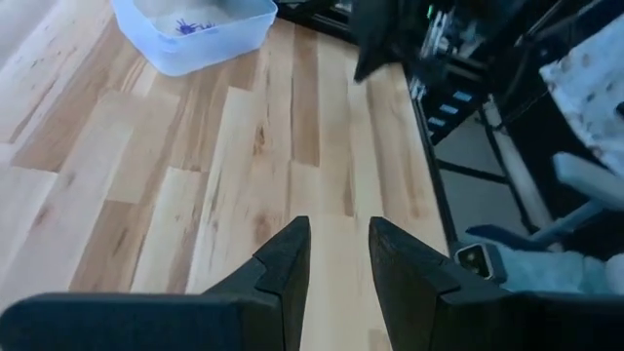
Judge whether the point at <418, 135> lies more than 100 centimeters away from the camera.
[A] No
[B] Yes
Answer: A
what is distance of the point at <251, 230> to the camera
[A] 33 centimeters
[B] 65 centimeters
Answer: A
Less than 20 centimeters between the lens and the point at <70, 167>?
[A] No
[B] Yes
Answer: A
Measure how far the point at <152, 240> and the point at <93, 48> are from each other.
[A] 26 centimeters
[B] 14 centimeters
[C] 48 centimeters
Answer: A
